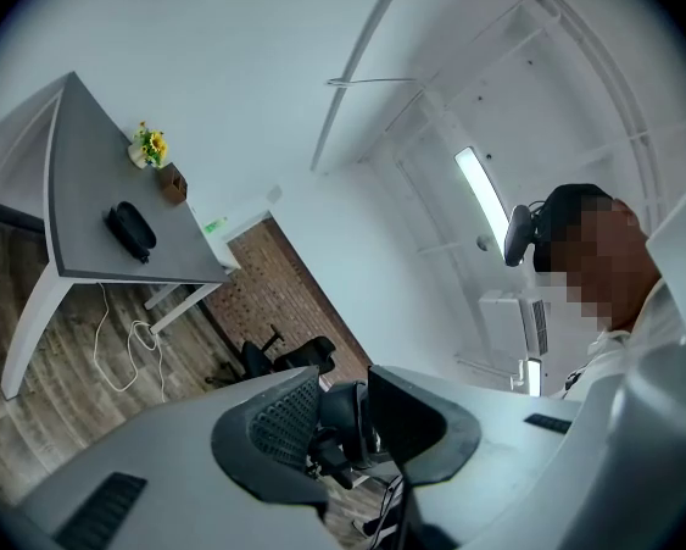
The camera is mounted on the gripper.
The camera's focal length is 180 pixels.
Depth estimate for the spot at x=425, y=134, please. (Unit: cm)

178.1

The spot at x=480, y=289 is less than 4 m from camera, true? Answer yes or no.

Yes

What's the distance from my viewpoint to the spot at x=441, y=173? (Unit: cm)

194.5

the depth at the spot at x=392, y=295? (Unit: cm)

258.8

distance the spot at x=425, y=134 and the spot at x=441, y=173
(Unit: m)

0.505

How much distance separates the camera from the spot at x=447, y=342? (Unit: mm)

2938

